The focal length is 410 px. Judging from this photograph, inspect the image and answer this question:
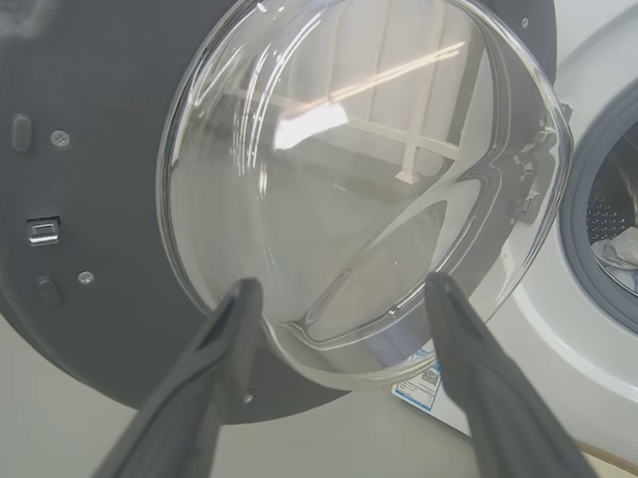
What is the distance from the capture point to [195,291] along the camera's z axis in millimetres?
249

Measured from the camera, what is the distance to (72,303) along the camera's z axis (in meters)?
0.220

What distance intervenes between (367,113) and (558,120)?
143 mm

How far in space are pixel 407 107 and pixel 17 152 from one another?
0.646ft

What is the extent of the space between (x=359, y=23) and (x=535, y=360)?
49.2cm

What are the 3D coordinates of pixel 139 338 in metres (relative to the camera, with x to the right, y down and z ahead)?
(-0.103, 0.057, 0.250)

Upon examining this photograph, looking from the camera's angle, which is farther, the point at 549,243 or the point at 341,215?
the point at 549,243

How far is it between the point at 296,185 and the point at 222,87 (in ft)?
0.204

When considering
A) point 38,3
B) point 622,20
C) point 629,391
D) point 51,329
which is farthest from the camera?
point 629,391

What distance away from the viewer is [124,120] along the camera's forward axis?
192 mm

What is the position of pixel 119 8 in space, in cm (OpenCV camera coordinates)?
(-8.3, -9.6, 17.0)

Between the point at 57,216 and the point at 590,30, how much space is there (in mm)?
452

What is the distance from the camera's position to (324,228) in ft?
0.797

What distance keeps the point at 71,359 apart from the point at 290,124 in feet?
0.570

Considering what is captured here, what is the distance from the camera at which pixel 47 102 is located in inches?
6.82

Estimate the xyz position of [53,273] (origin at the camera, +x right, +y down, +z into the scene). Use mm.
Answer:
(-126, 16, 206)

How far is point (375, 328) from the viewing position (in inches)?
11.12

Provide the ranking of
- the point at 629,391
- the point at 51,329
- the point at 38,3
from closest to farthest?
the point at 38,3 < the point at 51,329 < the point at 629,391

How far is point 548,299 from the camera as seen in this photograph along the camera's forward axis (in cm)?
50.2

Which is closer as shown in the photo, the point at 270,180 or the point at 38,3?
the point at 38,3

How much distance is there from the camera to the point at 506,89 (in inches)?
10.74

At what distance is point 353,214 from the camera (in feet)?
0.833

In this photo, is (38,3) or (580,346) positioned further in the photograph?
(580,346)
